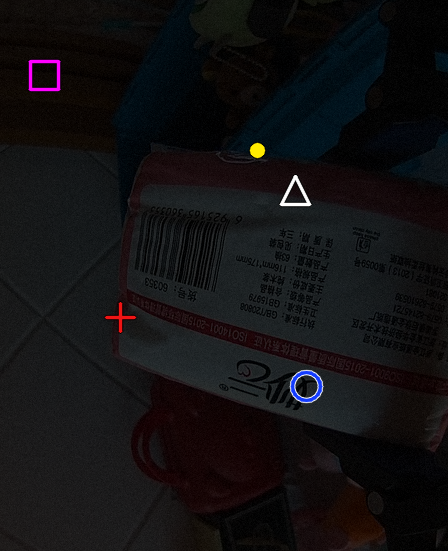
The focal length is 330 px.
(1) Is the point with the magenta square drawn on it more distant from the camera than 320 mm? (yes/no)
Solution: Yes.
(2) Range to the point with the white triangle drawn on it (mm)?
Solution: Roughly 84 mm.
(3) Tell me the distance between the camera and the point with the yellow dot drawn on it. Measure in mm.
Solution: Roughly 299 mm.
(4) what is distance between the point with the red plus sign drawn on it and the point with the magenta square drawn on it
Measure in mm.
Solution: Roughly 911 mm.
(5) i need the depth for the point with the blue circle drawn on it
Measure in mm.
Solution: Roughly 84 mm.
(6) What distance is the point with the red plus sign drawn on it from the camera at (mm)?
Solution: Roughly 103 mm.
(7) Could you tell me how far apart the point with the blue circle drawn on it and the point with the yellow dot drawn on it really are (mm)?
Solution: Roughly 262 mm.
